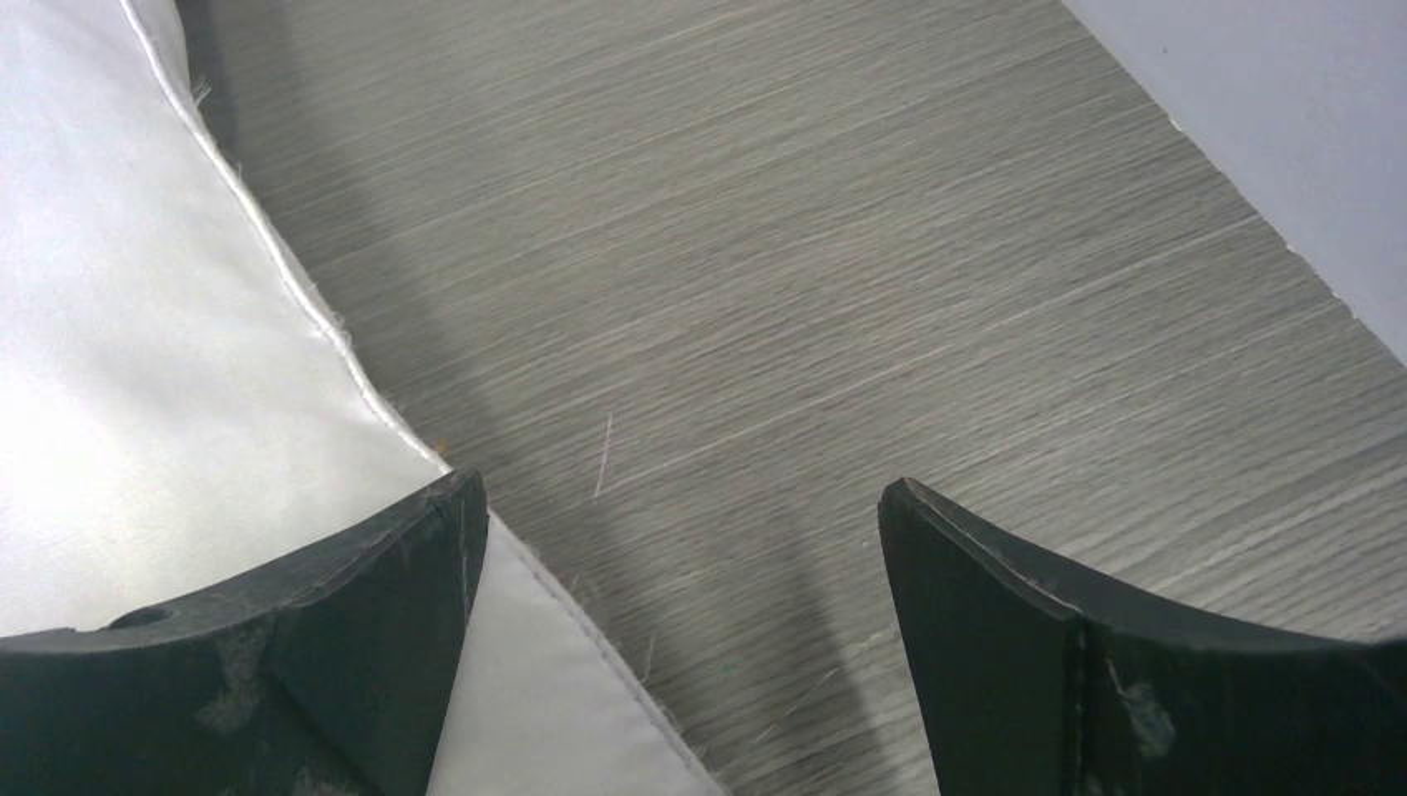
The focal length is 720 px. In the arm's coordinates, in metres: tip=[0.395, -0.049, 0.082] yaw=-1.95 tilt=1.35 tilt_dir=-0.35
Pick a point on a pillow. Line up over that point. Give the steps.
Pillow: at (151, 382)
Going straight down, the gripper lands at: (707, 575)
Gap right in the picture: about -0.159 m
Gap up in the picture: about 0.051 m
Picture right, in the arm's axes = (cos(yaw), sin(yaw)) = (cos(-1.95), sin(-1.95)) = (-0.370, -0.929)
Picture up, in the arm's axes = (-sin(yaw), cos(yaw)) = (0.929, -0.370)
Move = gap right * picture right + gap up * picture up = -0.159 * (-0.370, -0.929) + 0.051 * (0.929, -0.370) = (0.106, 0.129) m
Goal = tip + move = (0.395, -0.049) + (0.106, 0.129) = (0.501, 0.080) m
Length of the move = sqrt(0.106^2 + 0.129^2) = 0.167 m
Lined up before moving (within 0.02 m)? 0.167 >= 0.02, so no
